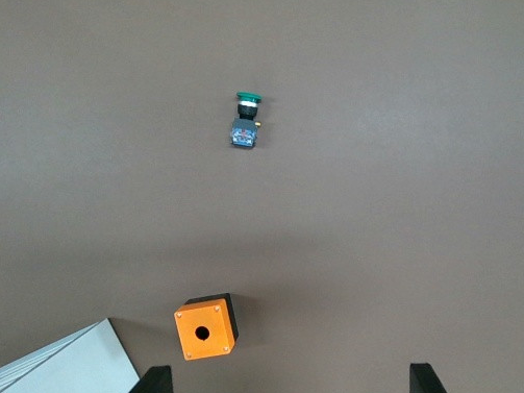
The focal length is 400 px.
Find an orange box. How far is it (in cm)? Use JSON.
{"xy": [205, 321], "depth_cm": 60.9}
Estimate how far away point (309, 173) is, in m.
0.638
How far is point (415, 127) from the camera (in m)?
0.624
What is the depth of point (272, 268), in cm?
66.0
